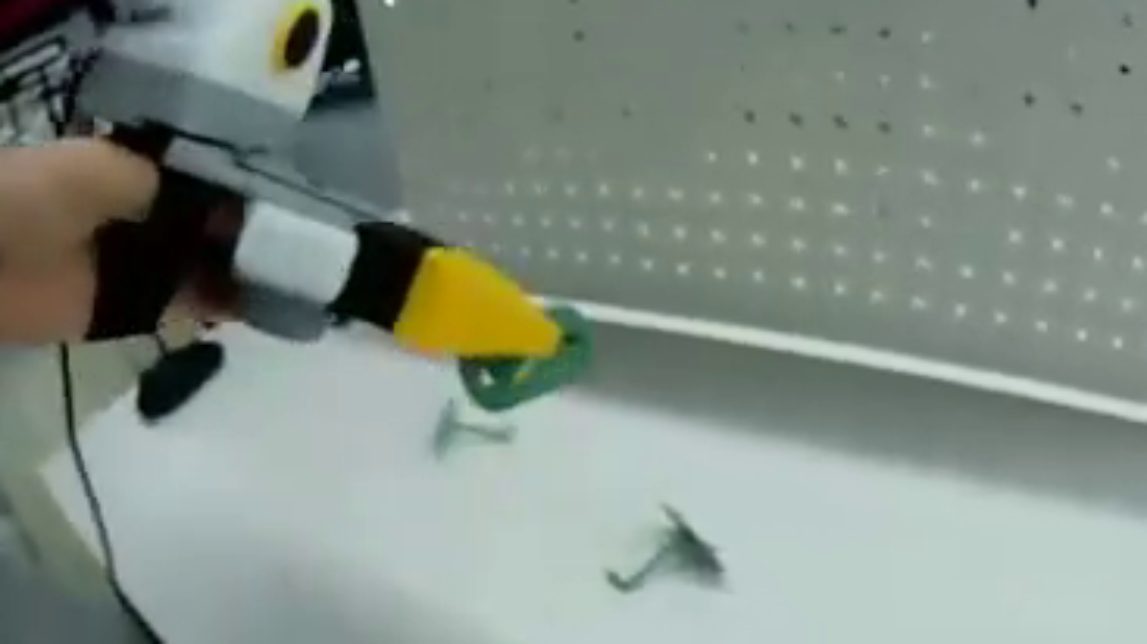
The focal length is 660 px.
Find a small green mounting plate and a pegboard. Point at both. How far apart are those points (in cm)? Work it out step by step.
Small green mounting plate: at (501, 386), depth ≈ 20.0 cm
Pegboard: at (1048, 98), depth ≈ 25.2 cm
Gap in the image plane ≈ 29.1 cm
Depth gap = 25.2 − 20.0 = 5.2 cm
Total distance = √(gap in the image plane² + depth gap²) = √(29.1² + 5.2²) = 29.6 cm
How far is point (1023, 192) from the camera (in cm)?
28.8
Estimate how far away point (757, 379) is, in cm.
40.2
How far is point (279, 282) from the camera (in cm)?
16.2
